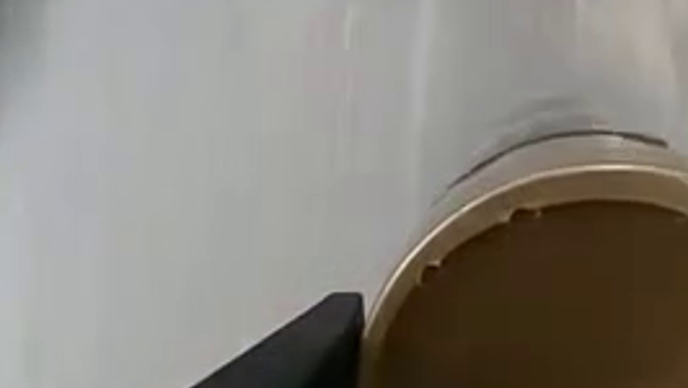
(1) I want to know how far the spot at (293, 337) is from the camera. Give it in cm. Digits only.
Solution: 9
(2) Taking the spot at (265, 376) as the closer one, how much farther is the spot at (109, 128) (cm)? Digits only.
Solution: 24
(3) what's the real distance the spot at (293, 337) to the spot at (265, 376)
Give it in cm. Digits only.
Solution: 1
(4) Let me check the distance from the spot at (213, 293) to the spot at (466, 291). Give it in cm. Digits only.
Solution: 23
(5) Okay, the spot at (466, 291) versus the spot at (213, 293): which one's closer to the camera?
Solution: spot at (466, 291)
